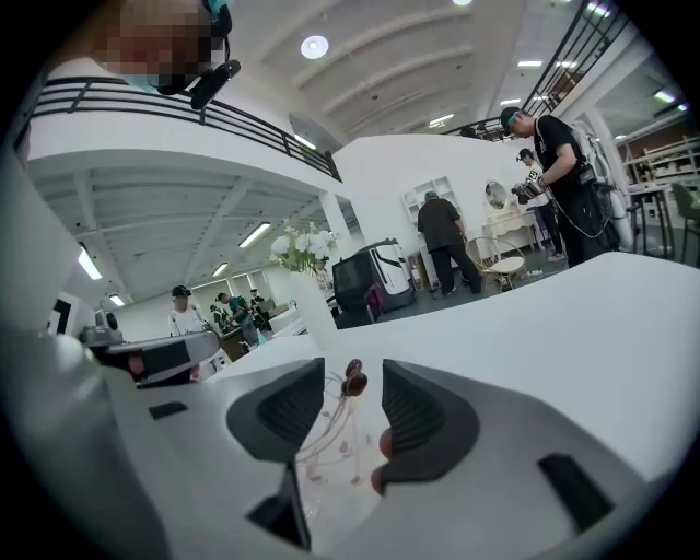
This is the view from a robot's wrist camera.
Prompt: Depth comparison between the point at 427,358 and the point at 241,219: which is farther?
Response: the point at 241,219

Prompt: Depth comparison between the point at 313,174 and the point at 349,126: which is farther?
Response: the point at 349,126

Prompt: Depth comparison between the point at 373,193 and the point at 331,125: which is farther?
Response: the point at 331,125

Prompt: What's the distance to the point at 368,162 from the camera position? Write numbers in words.
Response: three hundred forty-three centimetres

Prompt: Kindly provide the distance between the point at 427,358 and the point at 349,126. Write numbers in words.
Response: eight hundred thirty-six centimetres

